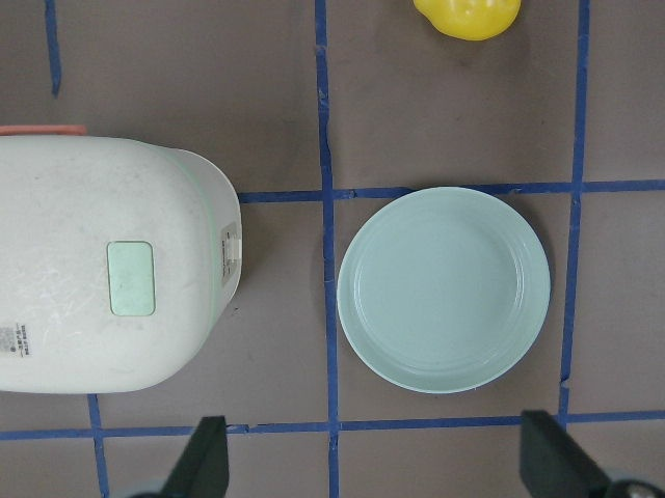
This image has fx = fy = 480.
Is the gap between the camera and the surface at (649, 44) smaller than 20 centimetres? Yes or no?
No
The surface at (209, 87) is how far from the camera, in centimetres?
44.4
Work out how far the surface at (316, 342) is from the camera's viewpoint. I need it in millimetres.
488
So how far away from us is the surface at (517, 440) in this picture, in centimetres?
50.8
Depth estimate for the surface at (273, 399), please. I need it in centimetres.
49.8
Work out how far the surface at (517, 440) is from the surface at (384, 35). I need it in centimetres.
43.1
